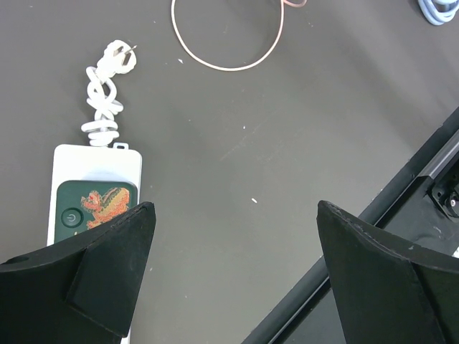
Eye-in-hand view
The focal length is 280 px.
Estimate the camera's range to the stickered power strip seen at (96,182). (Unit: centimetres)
Its depth is about 21.8 cm.
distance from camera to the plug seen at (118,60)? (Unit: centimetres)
Estimated at 28.5 cm.
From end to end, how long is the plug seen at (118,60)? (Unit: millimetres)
About 41 mm.
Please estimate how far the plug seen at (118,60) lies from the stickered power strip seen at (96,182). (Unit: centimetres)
I'd say 14.0 cm.
